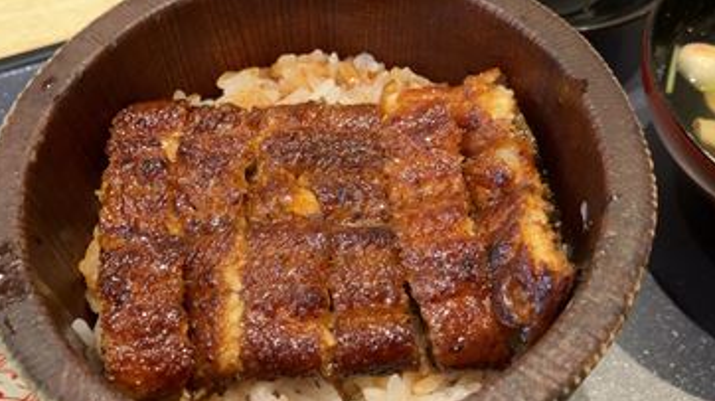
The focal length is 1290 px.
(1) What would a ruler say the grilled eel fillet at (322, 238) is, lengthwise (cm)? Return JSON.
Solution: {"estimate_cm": 11.4}
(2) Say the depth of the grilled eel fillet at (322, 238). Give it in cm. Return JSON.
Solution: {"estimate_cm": 32.9}
